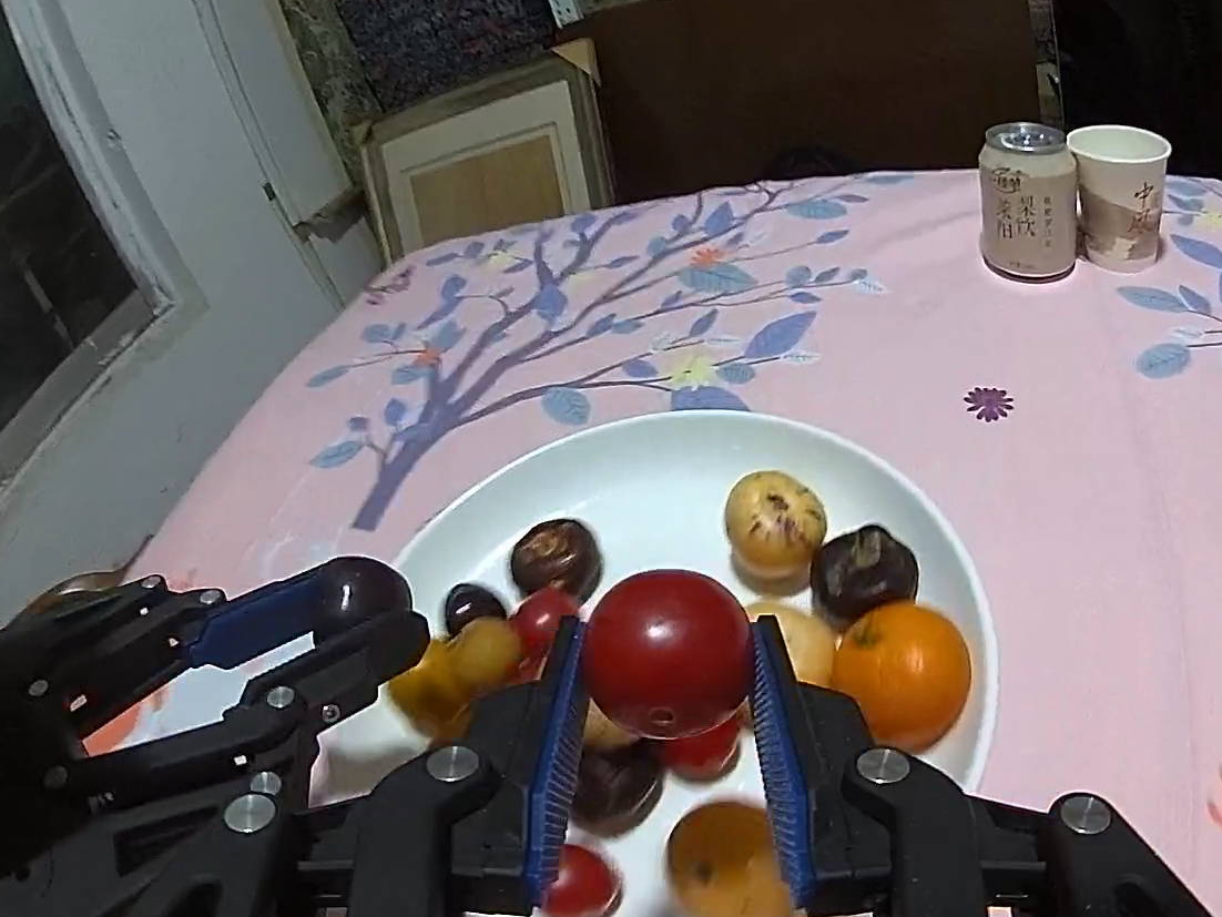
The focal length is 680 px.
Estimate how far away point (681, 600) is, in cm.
10.8
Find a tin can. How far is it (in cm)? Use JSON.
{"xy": [1026, 161], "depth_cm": 33.9}
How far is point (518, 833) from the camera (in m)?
0.070
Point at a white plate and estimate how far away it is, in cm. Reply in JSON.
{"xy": [650, 481], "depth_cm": 32.3}
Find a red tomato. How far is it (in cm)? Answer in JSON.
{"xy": [668, 641], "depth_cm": 10.5}
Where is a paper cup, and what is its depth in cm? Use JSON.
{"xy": [1123, 161], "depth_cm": 31.4}
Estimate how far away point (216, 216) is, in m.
1.173
